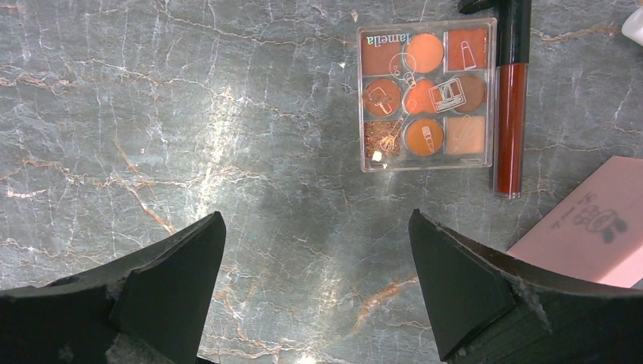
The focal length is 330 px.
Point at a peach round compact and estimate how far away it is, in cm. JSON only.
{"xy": [427, 61], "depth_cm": 15.9}
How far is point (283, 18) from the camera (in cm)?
16.7
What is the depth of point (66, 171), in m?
0.189
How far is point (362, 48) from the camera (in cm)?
16.3
